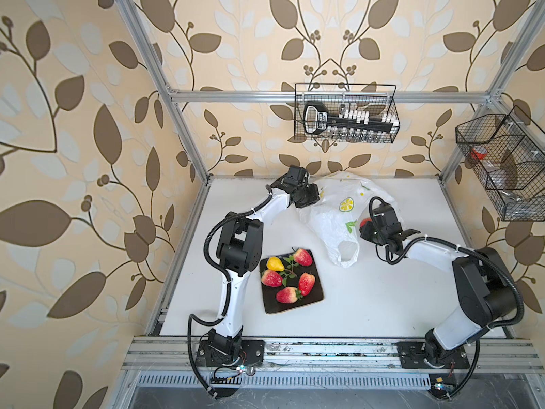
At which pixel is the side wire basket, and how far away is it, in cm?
(527, 178), 73.9 cm
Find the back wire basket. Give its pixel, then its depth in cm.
(326, 118), 85.2 cm
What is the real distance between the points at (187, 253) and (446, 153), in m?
1.203
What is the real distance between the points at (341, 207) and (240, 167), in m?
0.582
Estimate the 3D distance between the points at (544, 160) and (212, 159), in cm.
122.9
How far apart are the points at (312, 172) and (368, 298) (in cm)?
64.5
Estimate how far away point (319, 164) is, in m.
1.215
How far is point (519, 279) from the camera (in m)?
0.823
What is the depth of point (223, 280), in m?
0.613
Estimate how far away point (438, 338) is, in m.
0.641
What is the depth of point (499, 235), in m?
0.916
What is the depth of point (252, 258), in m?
0.583
